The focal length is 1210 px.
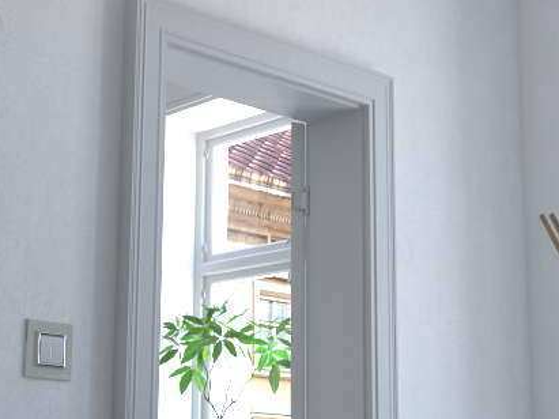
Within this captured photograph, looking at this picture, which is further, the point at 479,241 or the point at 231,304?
the point at 231,304

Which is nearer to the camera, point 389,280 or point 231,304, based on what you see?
point 389,280

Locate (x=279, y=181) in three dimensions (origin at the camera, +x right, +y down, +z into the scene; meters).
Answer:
(0.00, -0.12, 5.44)

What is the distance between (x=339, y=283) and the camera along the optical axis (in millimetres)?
3467

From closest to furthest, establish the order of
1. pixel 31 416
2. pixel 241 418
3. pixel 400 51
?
1. pixel 31 416
2. pixel 400 51
3. pixel 241 418

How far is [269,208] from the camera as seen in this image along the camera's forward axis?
17.9 ft

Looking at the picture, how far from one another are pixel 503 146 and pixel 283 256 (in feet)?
4.85

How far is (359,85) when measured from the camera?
3491 mm

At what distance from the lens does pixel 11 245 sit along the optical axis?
8.62 ft

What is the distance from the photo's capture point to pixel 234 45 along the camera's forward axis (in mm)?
3157

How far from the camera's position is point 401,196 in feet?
11.9

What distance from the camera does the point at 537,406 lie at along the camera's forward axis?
390 centimetres

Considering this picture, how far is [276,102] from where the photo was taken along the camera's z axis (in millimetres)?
3458

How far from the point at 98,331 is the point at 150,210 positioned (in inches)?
12.6

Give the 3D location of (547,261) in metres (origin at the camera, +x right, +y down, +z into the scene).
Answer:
(0.85, 0.17, 3.97)

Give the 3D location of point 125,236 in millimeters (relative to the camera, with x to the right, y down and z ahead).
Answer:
(-361, 62, 2818)

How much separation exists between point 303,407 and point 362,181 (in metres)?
0.67

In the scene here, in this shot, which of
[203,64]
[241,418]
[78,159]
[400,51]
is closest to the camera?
[78,159]

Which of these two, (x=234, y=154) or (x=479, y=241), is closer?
(x=479, y=241)

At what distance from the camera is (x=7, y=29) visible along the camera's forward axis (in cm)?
271

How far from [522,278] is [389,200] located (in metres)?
0.72

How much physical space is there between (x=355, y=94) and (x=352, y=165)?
202 millimetres

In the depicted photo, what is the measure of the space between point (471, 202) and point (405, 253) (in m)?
0.38
